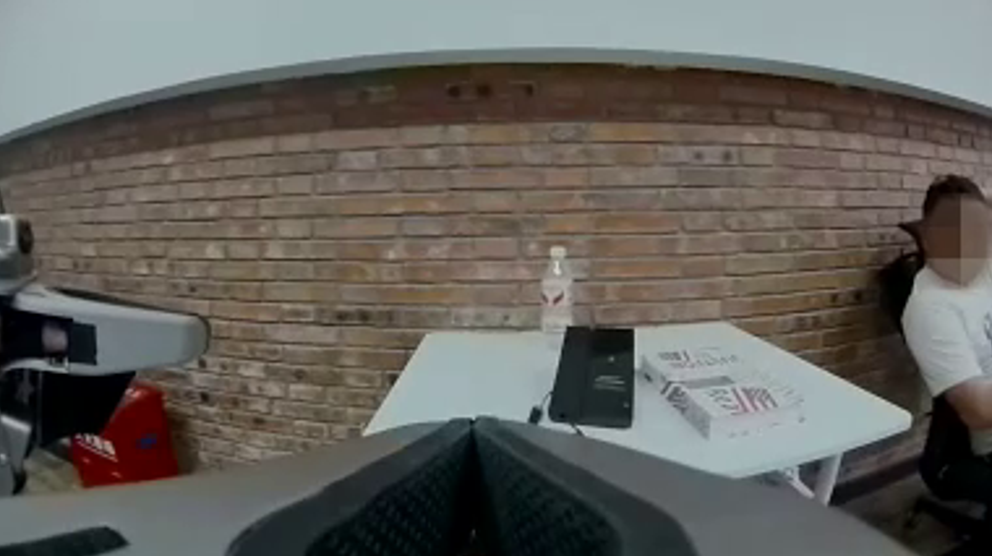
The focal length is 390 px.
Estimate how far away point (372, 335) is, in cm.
103.3
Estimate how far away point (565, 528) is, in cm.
6.7
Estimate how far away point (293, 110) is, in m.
1.04
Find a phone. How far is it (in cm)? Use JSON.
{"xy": [593, 374], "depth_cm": 57.0}
